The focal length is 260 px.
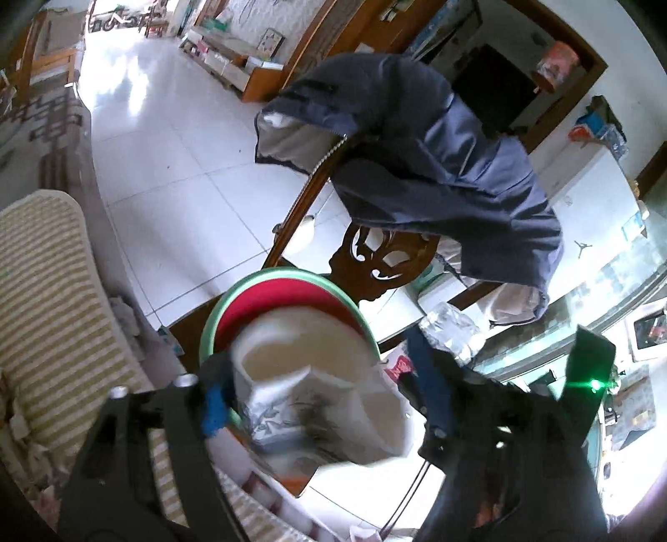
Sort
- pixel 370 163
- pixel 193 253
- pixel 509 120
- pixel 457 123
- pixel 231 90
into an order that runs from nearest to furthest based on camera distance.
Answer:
pixel 457 123 < pixel 370 163 < pixel 193 253 < pixel 231 90 < pixel 509 120

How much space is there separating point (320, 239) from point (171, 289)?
32.81 inches

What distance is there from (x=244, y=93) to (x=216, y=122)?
574mm

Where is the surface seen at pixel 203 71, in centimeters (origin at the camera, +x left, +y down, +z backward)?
(141.7, -209.5, -198.1)

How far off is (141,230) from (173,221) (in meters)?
0.168

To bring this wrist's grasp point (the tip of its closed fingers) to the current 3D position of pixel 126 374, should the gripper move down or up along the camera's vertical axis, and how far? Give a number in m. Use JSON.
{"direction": "down", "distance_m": 0.047}

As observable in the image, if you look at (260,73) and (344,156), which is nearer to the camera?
(344,156)

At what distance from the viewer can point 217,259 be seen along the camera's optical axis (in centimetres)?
104.4

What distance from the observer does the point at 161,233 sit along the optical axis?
95.1 cm

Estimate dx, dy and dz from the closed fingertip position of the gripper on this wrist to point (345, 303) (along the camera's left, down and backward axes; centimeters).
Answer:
(-2.0, 2.8, -25.1)

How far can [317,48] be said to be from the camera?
164.0 centimetres

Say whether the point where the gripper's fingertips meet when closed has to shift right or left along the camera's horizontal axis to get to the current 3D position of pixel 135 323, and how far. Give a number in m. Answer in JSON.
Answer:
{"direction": "left", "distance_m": 0.165}

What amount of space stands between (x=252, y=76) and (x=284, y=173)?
111.6cm

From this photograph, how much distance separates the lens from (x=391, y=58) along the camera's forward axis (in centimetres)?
30.3

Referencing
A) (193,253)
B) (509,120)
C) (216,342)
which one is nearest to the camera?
(216,342)

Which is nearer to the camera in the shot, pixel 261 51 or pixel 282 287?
pixel 282 287

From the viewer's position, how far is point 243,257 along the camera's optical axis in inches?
44.22

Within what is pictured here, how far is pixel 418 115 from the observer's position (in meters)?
0.301

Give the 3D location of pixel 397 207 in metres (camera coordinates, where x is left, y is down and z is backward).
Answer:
(-0.102, -0.084, -0.387)

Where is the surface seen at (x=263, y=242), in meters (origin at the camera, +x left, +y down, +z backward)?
(0.338, -0.094, -1.230)

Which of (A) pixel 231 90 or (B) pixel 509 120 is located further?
(B) pixel 509 120

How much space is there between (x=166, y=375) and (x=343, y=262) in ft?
1.346

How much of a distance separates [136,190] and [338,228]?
1.181 metres

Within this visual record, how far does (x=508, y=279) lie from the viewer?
0.952ft

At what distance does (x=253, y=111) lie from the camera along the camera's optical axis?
1.896 meters

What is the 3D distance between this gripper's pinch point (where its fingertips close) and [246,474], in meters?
0.144

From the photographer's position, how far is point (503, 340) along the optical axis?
132.8 cm
